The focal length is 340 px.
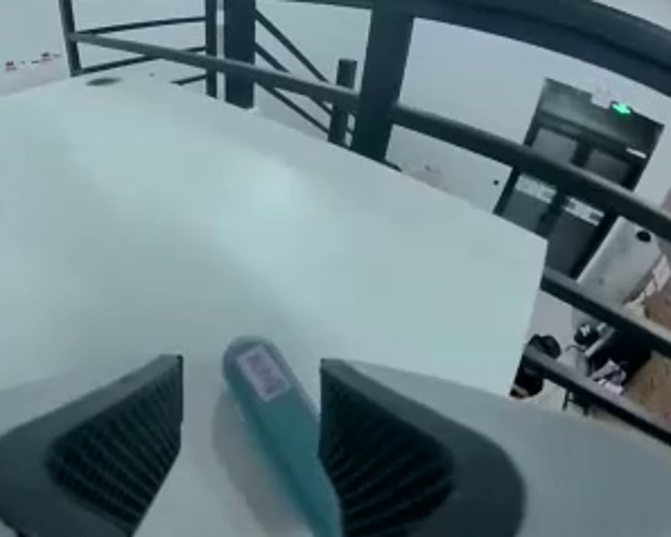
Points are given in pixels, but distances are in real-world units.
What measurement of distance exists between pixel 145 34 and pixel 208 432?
11.294 ft

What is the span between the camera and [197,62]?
0.684 m

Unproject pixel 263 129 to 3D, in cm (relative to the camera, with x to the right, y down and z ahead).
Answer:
(-8.9, -17.8, 40.6)

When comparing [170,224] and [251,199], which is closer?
[170,224]

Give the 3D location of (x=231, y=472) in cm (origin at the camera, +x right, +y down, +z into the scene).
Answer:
(-4.4, 10.0, 15.2)

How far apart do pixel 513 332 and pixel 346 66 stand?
3.556m

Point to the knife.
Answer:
(283,456)

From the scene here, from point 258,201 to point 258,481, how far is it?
0.733 ft

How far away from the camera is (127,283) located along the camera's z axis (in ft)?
0.689

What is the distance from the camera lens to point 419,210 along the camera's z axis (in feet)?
1.084

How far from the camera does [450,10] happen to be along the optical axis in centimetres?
40.9

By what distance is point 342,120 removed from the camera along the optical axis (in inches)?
137.49

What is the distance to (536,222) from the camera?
630.3 cm

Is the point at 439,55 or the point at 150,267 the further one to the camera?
the point at 439,55

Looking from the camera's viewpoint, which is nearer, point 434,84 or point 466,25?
point 466,25

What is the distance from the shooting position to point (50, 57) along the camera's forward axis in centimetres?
174.4

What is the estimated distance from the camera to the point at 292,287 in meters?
0.240

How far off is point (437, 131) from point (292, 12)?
4.773 metres
